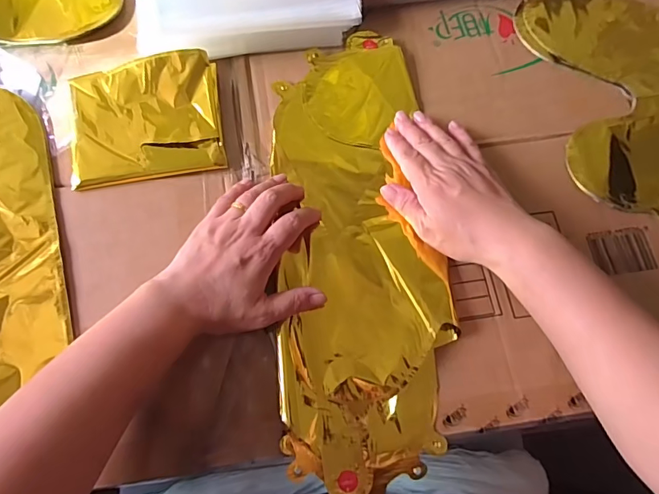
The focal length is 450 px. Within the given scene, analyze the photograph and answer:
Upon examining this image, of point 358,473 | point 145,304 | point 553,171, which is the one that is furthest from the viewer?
point 553,171

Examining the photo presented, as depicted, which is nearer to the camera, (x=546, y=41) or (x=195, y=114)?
(x=195, y=114)

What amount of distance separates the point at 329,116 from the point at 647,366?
322 mm

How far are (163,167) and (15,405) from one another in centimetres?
22.9

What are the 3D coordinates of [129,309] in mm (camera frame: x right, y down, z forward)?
(-141, 44, 307)

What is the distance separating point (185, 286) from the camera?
329mm

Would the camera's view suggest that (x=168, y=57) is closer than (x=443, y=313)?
No

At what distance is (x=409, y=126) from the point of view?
43.3 centimetres

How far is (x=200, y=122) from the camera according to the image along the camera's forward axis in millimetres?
413

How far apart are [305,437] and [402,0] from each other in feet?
1.515

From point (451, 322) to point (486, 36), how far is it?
0.324 metres

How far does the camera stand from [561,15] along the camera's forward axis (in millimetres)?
505

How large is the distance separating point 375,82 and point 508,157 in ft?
0.493

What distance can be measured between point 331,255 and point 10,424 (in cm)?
25.7

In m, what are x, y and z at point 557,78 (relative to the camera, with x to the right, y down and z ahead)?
(0.237, -0.177, 0.487)

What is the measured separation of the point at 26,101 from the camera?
419 millimetres

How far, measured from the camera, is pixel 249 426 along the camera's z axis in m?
0.356

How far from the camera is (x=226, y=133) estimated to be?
433 mm

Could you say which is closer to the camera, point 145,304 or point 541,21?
point 145,304

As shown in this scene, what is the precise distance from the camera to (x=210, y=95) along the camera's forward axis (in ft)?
1.403

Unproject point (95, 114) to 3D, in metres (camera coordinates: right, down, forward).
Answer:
(-0.226, -0.129, 0.416)

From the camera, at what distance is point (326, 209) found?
1.356 feet

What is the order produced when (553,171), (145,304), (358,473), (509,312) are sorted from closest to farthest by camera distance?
1. (145,304)
2. (358,473)
3. (509,312)
4. (553,171)
